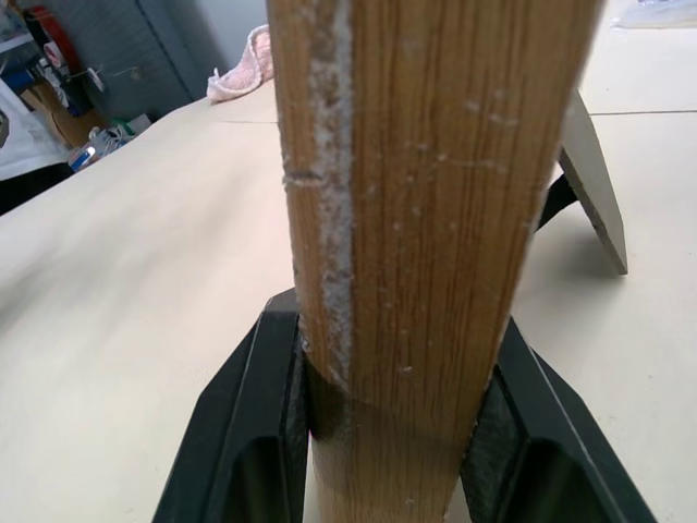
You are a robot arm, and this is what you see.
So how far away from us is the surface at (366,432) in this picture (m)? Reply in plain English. The z-distance from the camera to the surface at (366,432) is 0.068 metres.
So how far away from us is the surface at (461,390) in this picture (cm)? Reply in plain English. The surface at (461,390) lies at roughly 6.3 centimetres from the camera.
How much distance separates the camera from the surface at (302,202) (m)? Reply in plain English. In camera coordinates, the surface at (302,202) has a depth of 0.055 metres.
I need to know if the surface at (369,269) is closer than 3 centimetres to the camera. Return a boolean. False
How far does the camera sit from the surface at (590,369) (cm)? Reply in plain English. The camera sees the surface at (590,369) at a depth of 12.8 centimetres.
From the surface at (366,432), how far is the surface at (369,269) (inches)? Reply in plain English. A straight line from the surface at (366,432) to the surface at (369,269) would be 1.1 inches long.
